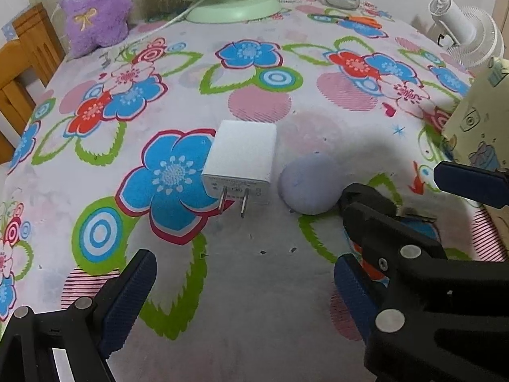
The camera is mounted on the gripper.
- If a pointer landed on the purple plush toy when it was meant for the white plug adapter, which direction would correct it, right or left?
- Right
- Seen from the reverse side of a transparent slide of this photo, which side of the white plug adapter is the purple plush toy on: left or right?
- Right
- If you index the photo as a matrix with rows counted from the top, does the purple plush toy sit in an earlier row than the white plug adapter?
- Yes
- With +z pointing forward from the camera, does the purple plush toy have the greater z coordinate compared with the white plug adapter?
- Yes
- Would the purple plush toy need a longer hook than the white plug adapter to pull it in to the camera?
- Yes
